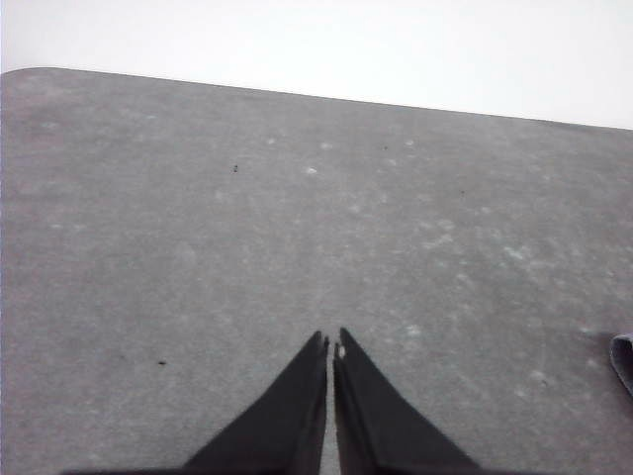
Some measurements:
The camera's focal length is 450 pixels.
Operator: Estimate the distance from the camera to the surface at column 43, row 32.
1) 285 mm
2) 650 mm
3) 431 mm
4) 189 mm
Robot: 2) 650 mm
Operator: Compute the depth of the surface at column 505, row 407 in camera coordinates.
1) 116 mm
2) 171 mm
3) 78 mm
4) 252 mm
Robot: 4) 252 mm
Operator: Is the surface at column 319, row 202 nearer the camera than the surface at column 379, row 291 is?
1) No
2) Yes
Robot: 1) No
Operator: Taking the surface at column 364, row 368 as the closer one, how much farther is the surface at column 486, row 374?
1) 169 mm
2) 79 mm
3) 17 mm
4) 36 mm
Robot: 1) 169 mm
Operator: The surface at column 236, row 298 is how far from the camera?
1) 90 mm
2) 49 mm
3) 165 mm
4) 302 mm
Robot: 4) 302 mm
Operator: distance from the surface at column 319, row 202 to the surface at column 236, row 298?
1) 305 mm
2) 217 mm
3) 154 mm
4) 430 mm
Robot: 3) 154 mm
